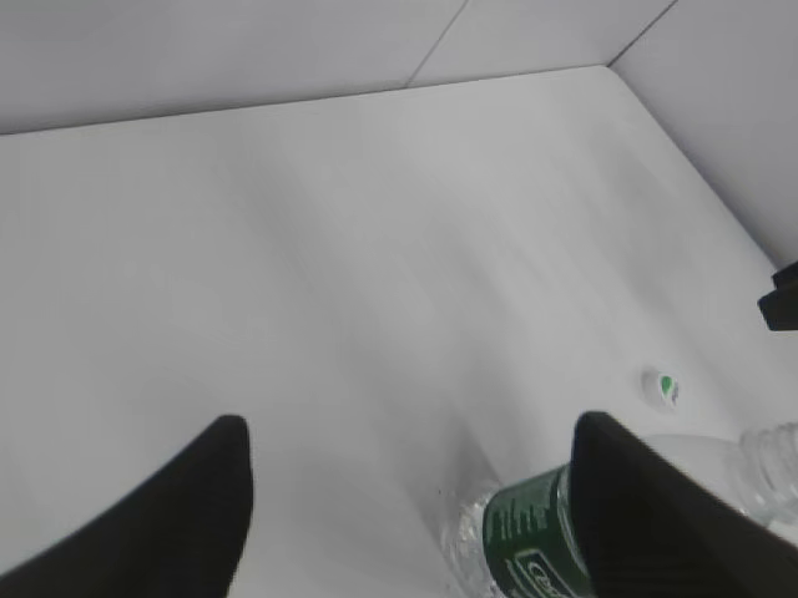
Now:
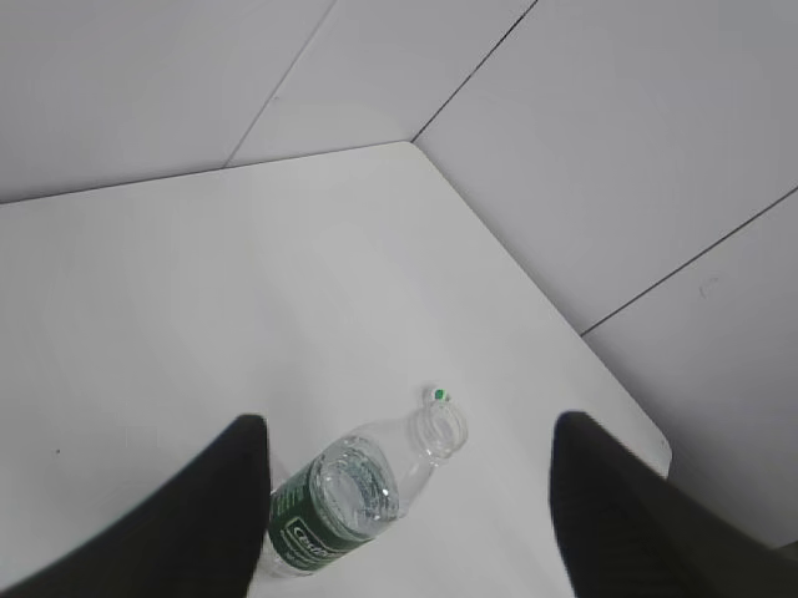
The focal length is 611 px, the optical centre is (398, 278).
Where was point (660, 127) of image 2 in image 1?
out of view
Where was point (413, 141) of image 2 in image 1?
[610, 65]
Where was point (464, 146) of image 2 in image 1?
[676, 71]
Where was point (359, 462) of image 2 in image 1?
hidden
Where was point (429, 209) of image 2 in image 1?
[632, 149]
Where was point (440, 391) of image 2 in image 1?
[667, 379]
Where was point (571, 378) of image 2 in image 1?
out of view
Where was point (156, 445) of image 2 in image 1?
[343, 425]
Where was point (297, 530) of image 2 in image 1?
[533, 566]
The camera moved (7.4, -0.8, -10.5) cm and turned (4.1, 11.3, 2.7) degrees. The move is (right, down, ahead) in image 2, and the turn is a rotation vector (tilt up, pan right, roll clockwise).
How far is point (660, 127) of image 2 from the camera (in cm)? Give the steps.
In image 1: out of view, so can't triangulate
Depth by eye: about 77.5 cm
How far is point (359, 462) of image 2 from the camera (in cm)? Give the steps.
In image 1: hidden, so can't triangulate
Depth by eye: about 35.8 cm
